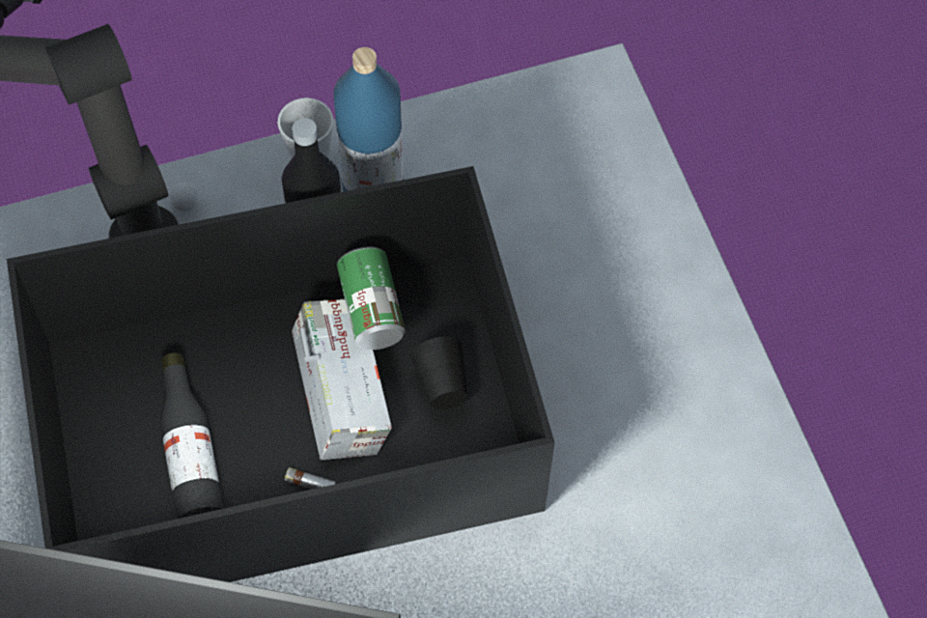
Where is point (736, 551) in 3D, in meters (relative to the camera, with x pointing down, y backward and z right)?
(0.311, -2.160, 0.350)

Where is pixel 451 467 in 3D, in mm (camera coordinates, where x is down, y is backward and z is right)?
(187, -1982, -14)

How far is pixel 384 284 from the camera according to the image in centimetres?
218.6

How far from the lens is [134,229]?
2272 millimetres

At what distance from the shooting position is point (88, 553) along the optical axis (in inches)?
76.51

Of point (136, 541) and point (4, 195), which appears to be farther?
point (4, 195)

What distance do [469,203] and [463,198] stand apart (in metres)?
0.010

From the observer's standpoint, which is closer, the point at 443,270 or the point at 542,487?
the point at 542,487

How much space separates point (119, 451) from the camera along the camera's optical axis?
2.214 meters

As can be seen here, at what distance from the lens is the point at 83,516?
2.170m

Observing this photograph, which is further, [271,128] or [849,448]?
[271,128]

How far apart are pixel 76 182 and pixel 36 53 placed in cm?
140.7

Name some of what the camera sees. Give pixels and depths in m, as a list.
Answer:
- box [340,383]: 2.167 m

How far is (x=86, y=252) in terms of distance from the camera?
211.7 centimetres

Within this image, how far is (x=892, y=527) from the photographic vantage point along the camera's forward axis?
3.094m

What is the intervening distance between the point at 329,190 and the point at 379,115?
0.117 metres

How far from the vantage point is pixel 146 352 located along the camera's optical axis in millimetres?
2283

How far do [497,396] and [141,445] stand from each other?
47.6cm
